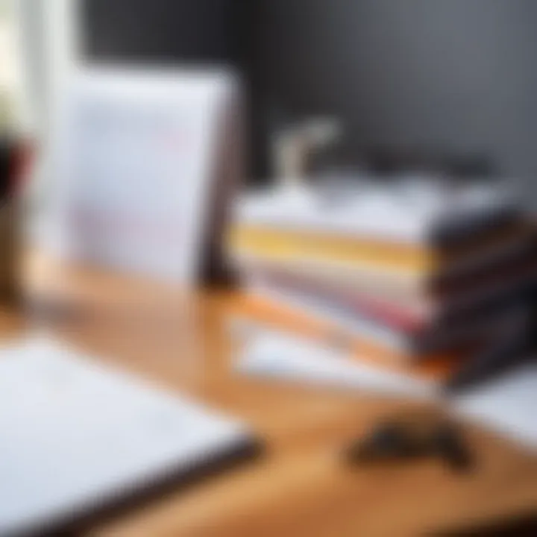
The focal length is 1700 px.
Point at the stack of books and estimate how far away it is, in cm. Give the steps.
Position in the image: (387, 271)
Endpoints: (230, 255), (532, 282)
Apparent size = sqrt((532 - 230)^2 + (282 - 255)^2) = 303 px
True size ≈ 29.0 cm
Depth = focal length * true size / apparent size = 1700 * 29.0 / 303 = 162.7 cm
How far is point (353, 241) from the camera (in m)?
1.625
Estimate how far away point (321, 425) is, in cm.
143.9
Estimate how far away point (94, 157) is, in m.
1.930
